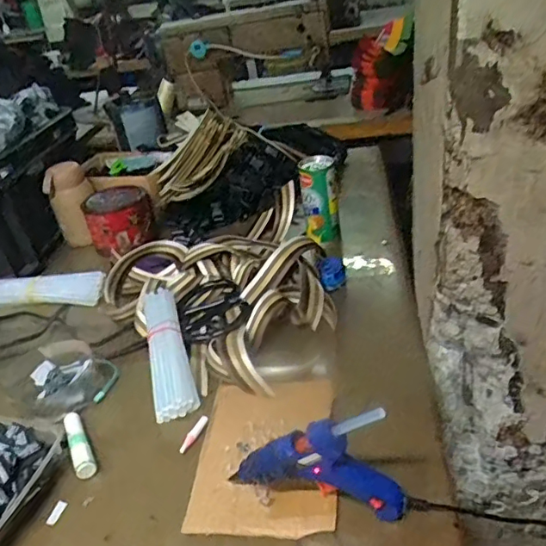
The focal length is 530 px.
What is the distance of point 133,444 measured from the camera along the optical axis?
531mm

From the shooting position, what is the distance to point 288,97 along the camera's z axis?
1392 millimetres

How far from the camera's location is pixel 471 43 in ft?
1.088

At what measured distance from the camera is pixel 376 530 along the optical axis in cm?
42.0

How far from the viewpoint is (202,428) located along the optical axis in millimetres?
524

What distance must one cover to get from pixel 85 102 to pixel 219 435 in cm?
123.5

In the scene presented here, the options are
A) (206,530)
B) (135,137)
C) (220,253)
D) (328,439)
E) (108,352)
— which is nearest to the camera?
(328,439)

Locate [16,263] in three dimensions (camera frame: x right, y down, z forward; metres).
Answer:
(-0.398, -0.014, 0.818)

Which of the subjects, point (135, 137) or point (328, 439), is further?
point (135, 137)

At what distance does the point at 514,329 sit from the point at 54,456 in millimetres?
435

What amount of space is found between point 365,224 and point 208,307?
316 millimetres

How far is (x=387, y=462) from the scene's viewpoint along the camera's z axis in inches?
18.53

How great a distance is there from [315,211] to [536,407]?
1.354ft

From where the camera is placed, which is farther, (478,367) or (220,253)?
(220,253)

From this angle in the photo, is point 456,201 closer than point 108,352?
Yes

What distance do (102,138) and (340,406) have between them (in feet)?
3.420

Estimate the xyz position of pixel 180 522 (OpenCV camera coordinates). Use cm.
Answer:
(-7.8, 21.1, 44.7)

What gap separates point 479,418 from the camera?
540 mm

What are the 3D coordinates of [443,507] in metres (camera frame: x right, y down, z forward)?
(0.136, 0.187, 0.420)

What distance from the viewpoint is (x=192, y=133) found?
94.9 centimetres

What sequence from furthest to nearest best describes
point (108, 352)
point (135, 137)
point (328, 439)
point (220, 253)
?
point (135, 137)
point (220, 253)
point (108, 352)
point (328, 439)

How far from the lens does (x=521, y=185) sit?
14.67 inches

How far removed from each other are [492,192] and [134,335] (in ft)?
1.524
